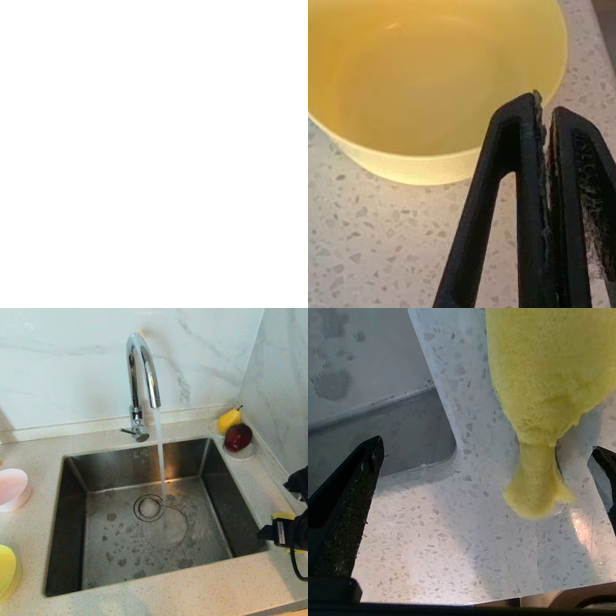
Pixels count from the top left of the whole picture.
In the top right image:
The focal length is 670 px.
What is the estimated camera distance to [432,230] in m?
0.289

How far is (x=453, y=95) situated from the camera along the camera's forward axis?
0.318 meters

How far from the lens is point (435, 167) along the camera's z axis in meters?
0.276

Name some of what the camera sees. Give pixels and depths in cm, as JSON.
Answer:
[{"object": "yellow bowl", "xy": [424, 47], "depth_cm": 33.4}]

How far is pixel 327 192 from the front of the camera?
0.298 meters

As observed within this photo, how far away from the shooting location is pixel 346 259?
283 millimetres

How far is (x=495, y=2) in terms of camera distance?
32.4 centimetres

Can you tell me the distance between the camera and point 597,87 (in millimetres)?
321
